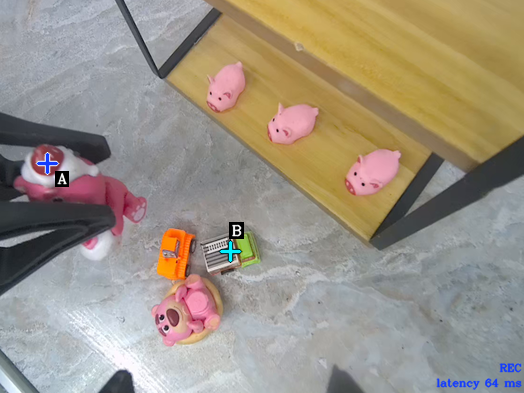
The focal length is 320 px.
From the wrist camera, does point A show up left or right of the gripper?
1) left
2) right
1
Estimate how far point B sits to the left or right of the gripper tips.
2 millimeters to the right.
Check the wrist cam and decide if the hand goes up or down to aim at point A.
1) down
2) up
2
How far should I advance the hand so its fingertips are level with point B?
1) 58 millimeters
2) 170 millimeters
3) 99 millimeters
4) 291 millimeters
2
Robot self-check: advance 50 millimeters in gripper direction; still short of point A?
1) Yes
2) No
1
